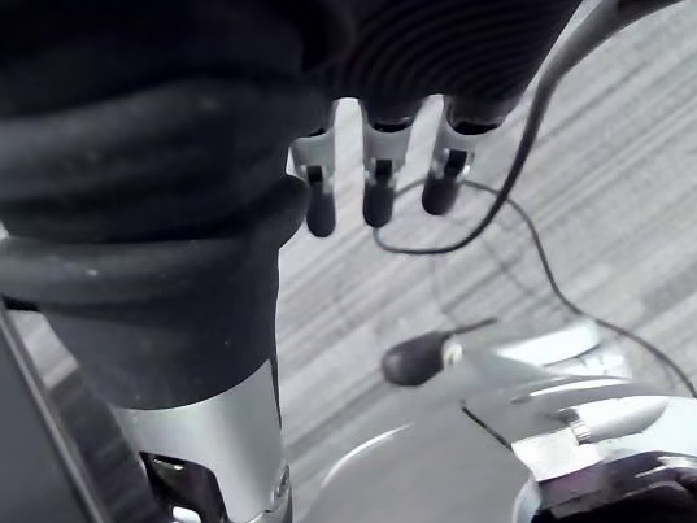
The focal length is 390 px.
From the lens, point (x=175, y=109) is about 0.05 m away.
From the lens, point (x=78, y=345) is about 0.06 m away.
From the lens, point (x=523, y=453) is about 0.17 m away.
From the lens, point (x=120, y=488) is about 0.65 m away.
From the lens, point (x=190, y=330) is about 0.06 m away.
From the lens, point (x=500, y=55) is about 0.08 m away.
